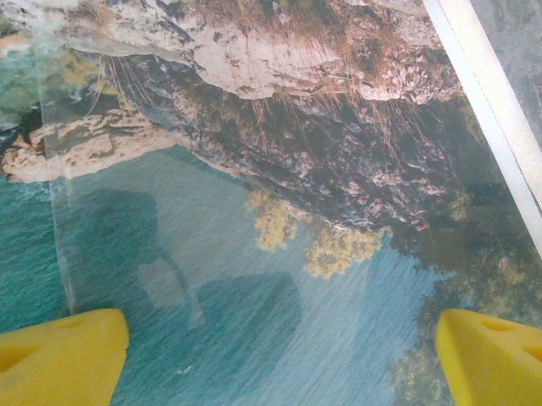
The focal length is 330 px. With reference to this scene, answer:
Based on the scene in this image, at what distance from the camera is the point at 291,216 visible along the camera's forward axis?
12.4 cm

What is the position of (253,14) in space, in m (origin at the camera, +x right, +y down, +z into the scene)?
(-0.008, -0.071, 0.124)

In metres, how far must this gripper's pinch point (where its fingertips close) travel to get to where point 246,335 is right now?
0.024

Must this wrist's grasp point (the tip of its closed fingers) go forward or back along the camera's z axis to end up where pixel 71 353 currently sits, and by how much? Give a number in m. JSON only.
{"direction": "back", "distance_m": 0.021}

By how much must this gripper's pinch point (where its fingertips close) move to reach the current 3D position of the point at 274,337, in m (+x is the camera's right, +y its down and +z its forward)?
(-0.001, 0.012, 0.023)

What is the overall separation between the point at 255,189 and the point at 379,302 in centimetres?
7.2

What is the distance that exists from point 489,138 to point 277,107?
135 mm

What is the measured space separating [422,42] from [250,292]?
0.148 meters

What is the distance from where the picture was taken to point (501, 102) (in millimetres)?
194

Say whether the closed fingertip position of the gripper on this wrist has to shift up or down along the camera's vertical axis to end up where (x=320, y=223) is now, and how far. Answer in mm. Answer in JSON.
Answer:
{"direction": "up", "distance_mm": 27}

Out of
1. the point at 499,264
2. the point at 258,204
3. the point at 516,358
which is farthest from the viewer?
the point at 499,264

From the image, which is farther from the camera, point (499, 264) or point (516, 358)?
point (499, 264)

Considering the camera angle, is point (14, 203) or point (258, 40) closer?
point (14, 203)

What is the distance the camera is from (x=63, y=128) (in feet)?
0.307

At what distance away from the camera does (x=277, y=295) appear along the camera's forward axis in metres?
0.118

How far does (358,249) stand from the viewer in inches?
5.35

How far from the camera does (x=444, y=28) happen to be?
6.92 inches

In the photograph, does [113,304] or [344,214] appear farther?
[344,214]

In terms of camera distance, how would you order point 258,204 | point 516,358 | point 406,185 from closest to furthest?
1. point 516,358
2. point 258,204
3. point 406,185

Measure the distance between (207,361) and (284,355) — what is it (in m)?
0.028

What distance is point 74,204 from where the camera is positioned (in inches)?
3.66

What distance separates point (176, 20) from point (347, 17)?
76 mm

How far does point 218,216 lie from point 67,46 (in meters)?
0.067

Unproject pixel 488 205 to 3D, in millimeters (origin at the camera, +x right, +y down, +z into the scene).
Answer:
(116, 1, 179)

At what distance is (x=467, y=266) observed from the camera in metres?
0.166

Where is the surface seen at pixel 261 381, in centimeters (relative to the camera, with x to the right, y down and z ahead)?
(-0.5, 6.1, 11.2)

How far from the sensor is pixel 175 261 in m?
0.104
